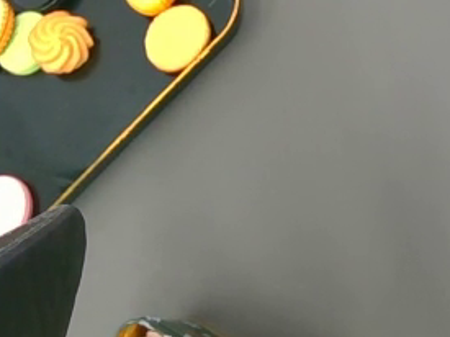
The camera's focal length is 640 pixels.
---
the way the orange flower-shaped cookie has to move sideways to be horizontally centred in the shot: right.
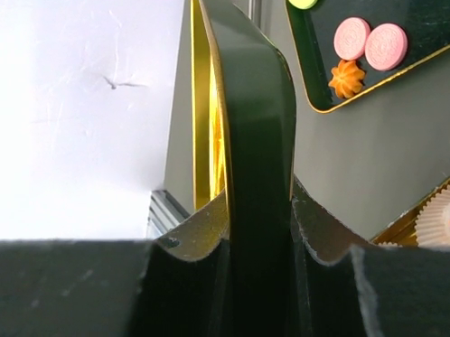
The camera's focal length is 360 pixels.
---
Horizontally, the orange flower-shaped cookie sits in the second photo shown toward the right.
